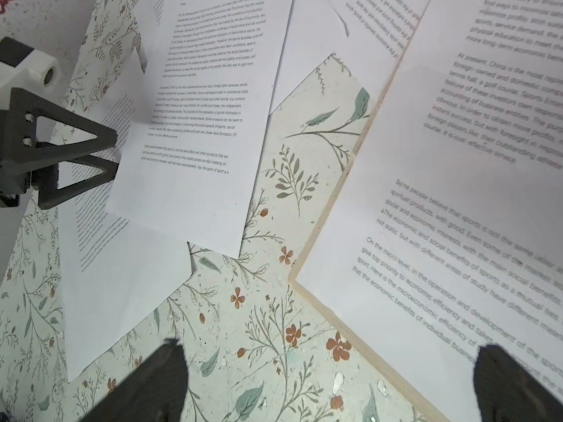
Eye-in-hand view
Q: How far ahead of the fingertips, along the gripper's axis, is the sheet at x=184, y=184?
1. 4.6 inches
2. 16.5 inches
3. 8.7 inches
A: 3.
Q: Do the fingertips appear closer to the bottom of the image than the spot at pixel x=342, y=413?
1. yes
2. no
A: 2.
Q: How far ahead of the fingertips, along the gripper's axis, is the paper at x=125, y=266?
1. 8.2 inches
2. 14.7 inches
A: 1.
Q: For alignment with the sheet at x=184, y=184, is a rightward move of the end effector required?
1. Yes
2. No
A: 2.
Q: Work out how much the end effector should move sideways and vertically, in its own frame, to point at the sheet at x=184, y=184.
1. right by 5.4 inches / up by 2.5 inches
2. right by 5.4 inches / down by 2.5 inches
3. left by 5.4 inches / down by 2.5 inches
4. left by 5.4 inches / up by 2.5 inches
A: 3.
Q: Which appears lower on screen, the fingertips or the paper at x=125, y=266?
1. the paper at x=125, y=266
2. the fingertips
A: 2.
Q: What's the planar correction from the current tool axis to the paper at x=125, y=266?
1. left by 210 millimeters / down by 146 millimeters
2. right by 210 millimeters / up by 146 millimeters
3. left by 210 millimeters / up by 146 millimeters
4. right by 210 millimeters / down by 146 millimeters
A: 1.
